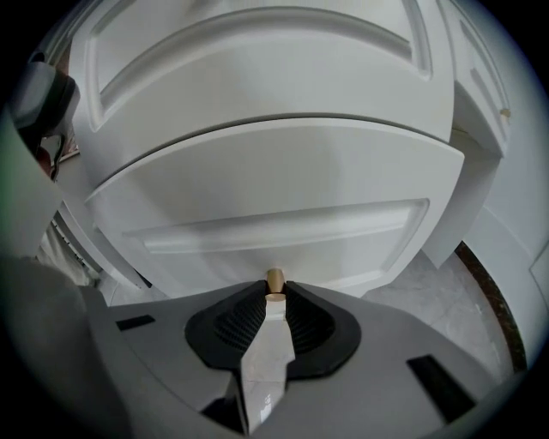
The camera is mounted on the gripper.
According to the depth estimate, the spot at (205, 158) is 70 millimetres from the camera.
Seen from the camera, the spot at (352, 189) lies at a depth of 89 millimetres.
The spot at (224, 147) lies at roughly 67 millimetres from the camera.
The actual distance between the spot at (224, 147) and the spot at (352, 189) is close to 93 millimetres.
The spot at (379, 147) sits 69 millimetres from the camera.
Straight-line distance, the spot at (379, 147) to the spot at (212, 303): 149 millimetres.
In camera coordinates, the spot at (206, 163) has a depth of 72 millimetres.
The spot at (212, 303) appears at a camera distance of 64 millimetres.
